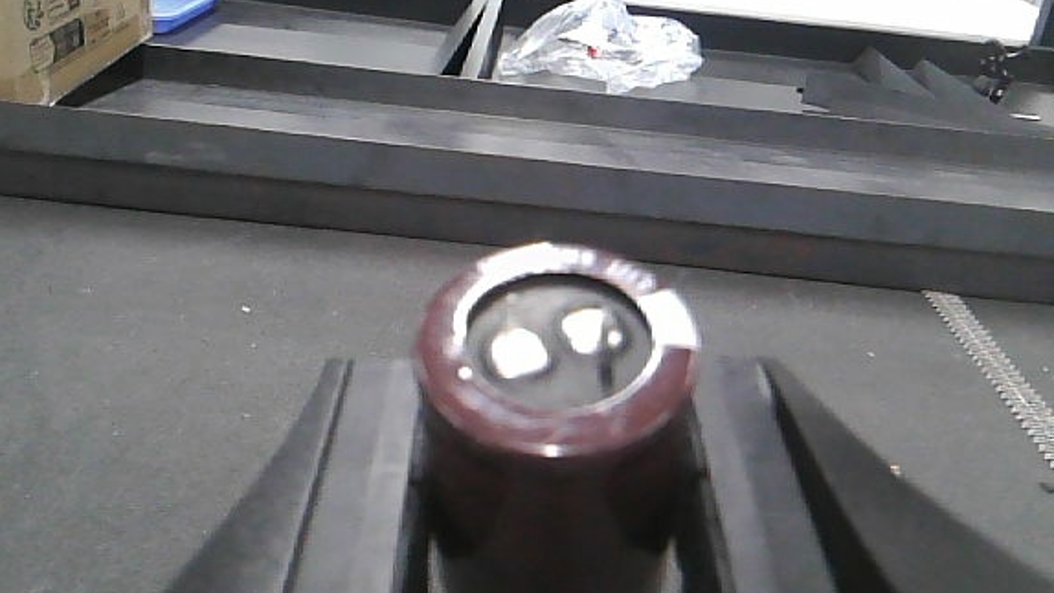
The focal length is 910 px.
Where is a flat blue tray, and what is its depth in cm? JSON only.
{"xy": [182, 4], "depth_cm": 155.5}
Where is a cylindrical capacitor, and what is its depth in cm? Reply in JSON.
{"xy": [557, 393], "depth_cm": 9.5}
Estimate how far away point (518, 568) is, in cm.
10.3
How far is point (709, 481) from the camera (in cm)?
9.5
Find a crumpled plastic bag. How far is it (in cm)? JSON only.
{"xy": [599, 43], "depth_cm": 138.6}
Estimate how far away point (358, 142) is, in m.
0.677
